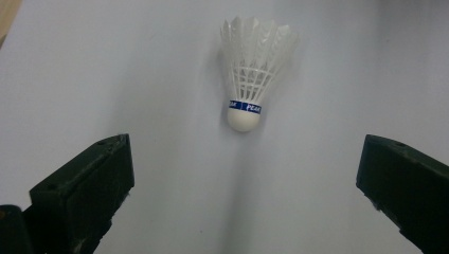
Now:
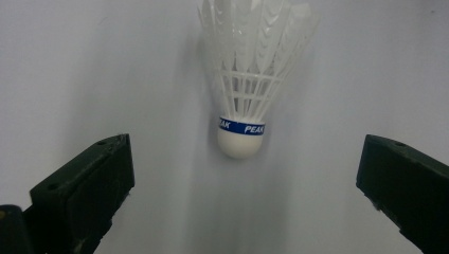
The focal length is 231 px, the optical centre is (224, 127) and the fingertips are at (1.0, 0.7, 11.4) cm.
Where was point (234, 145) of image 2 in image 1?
[238, 119]
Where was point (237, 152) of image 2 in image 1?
[240, 125]
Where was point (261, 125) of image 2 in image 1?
[258, 106]
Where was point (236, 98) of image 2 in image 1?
[242, 85]
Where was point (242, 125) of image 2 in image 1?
[245, 104]
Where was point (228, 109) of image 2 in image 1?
[235, 93]
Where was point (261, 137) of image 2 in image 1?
[258, 115]
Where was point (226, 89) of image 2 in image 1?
[235, 79]
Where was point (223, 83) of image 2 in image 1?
[234, 75]
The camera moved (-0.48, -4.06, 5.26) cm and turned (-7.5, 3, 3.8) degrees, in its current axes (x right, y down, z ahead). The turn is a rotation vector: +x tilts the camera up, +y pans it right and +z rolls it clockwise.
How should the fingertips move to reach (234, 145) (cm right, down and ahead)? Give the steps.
Match in image 1: (238, 119)
Lens distortion: small
With the camera's turn undone = (238, 119) rotated by (7.5, -3, -3.8) degrees = (224, 88)
Disparity in y = 88 − 145 = -57 px
Pixels from centre = 88 − 127 = -39 px
Depth = (focal length × move down − pixels from centre × move ahead) ÷ disparity = (231 × (-4.06) − (-39) × 5.26) ÷ (-57) = (-937.86 − (-205.14)) ÷ (-57) = -732.72 ÷ (-57) = 12.9 cm
Right of the camera = (x − centre x) × depth ÷ focal length = (234 − 224) × 12.9 ÷ 231 = 0.6 cm
Down from the camera = (y − centre y) × depth ÷ focal length = (145 − 127) × 12.9 ÷ 231 = 1.0 cm
Offset = (right, down, depth) − fingertips = (0.6, 1.0, 12.9) − (1.0, 0.7, 11.4) = (-0.4, 0.3, 1.5) cm
Between the fingers? maybe
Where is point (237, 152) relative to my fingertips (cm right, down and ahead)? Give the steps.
Match in image 1: (240, 125)
Lens distortion: small
With the camera's turn undone = (240, 125) rotated by (7.5, -3, -3.8) degrees = (227, 94)
Disparity in y = 94 − 152 = -58 px
Pixels from centre = 94 − 127 = -33 px
Depth = (focal length × move down − pixels from centre × move ahead) ÷ disparity = (231 × (-4.06) − (-33) × 5.26) ÷ (-58) = (-937.86 − (-173.58)) ÷ (-58) = -764.28 ÷ (-58) = 13.2 cm
Right of the camera = (x − centre x) × depth ÷ focal length = (237 − 224) × 13.2 ÷ 231 = 0.7 cm
Down from the camera = (y − centre y) × depth ÷ focal length = (152 − 127) × 13.2 ÷ 231 = 1.4 cm
Offset = (right, down, depth) − fingertips = (0.7, 1.4, 13.2) − (1.0, 0.7, 11.4) = (-0.3, 0.7, 1.8) cm
Between the fingers? no
